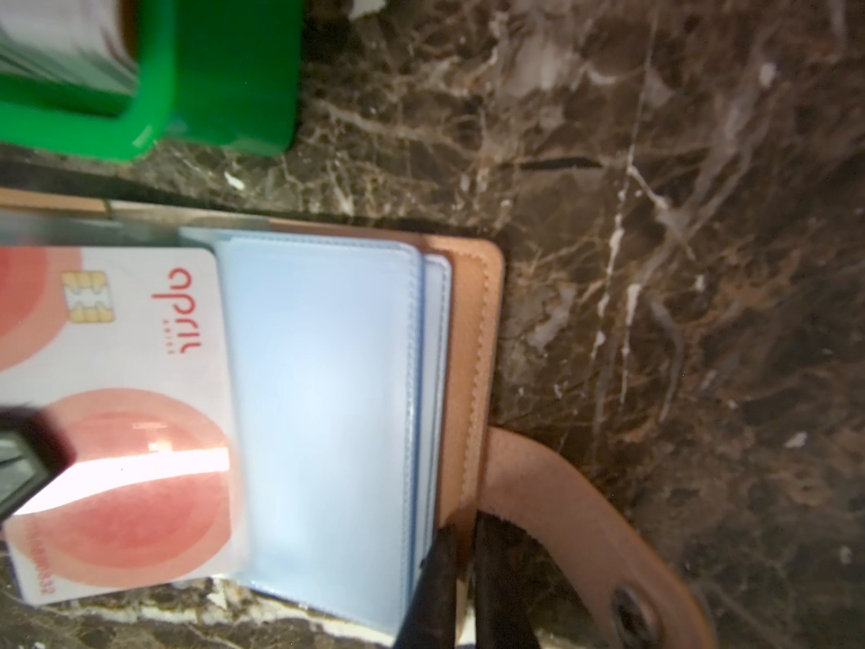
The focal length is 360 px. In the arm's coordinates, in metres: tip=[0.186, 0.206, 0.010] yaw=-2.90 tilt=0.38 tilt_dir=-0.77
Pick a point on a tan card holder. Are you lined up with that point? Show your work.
Tan card holder: pixel (474, 348)
Where the gripper would land: (464, 541)
Gap right in the picture ≈ 0.003 m
Gap up in the picture ≈ 0.049 m
Picture right, in the arm's axes = (cos(yaw), sin(yaw)) = (cos(-2.90), sin(-2.90)) = (-0.971, -0.239)
Picture up, in the arm's axes = (-sin(yaw), cos(yaw)) = (0.239, -0.971)
Move = gap right × picture right + gap up × picture up = 0.003 × (-0.971, -0.239) + 0.049 × (0.239, -0.971) = (0.009, -0.048) m
Target = tip + move = (0.186, 0.206) + (0.009, -0.048) = (0.195, 0.158) m
Length of the move = √(0.009² + (-0.048)²) = 0.049 m
Lined up (within 0.02 m)? 0.049 ≥ 0.02, so no
